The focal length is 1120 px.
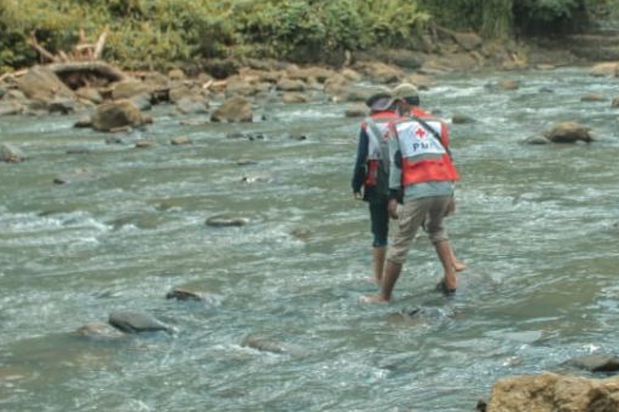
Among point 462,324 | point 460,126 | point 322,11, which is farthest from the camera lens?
point 322,11

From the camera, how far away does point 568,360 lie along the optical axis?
7.34 m

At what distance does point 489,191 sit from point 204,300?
6.13m

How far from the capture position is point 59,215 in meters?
13.7

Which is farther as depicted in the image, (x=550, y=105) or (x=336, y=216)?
(x=550, y=105)

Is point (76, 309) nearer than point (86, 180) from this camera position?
Yes

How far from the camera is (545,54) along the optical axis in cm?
4129

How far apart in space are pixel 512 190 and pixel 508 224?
2242 mm

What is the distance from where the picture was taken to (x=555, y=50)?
137 feet

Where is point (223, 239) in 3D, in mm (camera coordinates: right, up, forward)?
(-916, -358, 12234)

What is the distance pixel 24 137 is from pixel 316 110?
6922mm

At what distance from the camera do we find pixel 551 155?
58.1 feet

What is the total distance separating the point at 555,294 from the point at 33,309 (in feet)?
14.1

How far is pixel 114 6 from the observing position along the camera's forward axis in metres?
32.7

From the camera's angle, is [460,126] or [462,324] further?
[460,126]

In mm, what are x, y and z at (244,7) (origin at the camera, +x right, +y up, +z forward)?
(-1924, 5962, 33734)

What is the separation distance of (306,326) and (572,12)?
116 ft

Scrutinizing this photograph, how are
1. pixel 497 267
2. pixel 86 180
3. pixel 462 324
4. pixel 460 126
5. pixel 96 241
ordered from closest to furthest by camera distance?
pixel 462 324 < pixel 497 267 < pixel 96 241 < pixel 86 180 < pixel 460 126

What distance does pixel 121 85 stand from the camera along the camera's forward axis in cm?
2764

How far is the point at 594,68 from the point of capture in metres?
36.0

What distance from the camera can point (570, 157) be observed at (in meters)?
17.4

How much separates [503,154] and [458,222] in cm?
563

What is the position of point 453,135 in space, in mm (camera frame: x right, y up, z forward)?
(2694, 1307, 20683)
